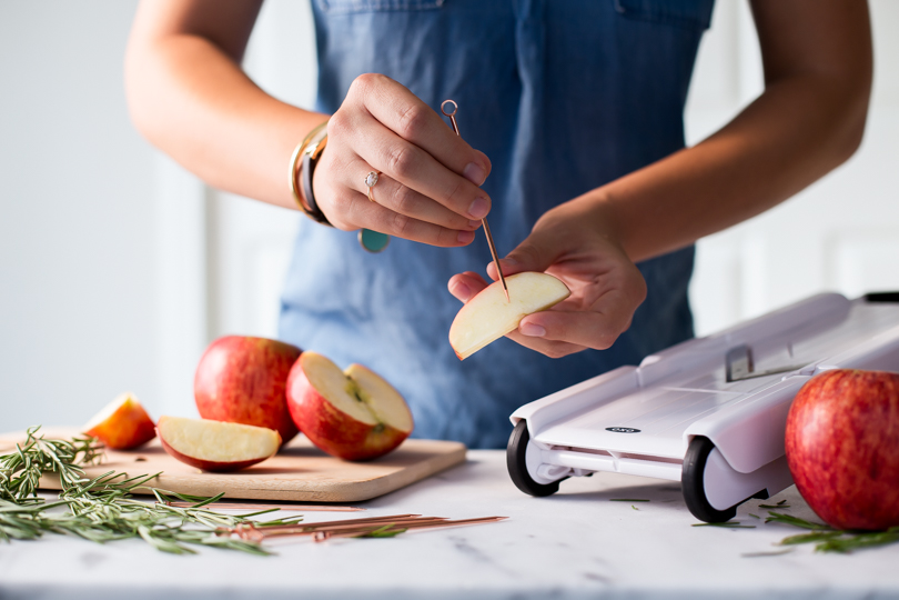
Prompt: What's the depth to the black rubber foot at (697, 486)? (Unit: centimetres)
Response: About 61.2 cm.

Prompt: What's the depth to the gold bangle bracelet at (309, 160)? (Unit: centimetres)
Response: About 73.6 cm.

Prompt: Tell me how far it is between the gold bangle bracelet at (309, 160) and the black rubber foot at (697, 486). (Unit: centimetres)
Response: Around 30.6 cm.

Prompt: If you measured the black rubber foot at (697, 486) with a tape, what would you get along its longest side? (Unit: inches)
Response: I'd guess 1.7 in.

